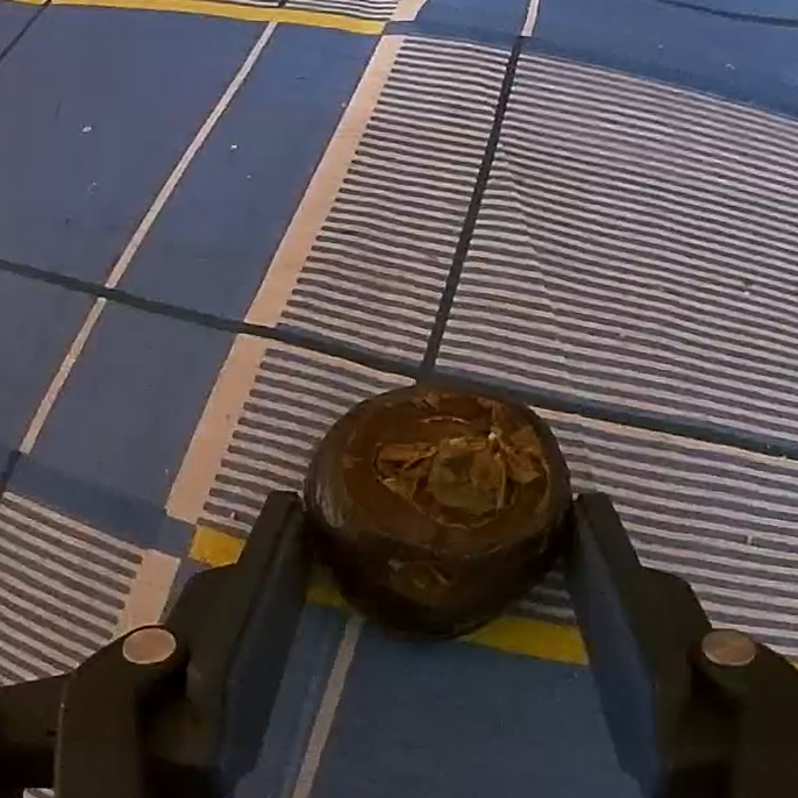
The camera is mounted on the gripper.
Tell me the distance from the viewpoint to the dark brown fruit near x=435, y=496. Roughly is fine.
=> 10 centimeters
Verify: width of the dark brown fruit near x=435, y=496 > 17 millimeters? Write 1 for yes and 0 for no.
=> 1
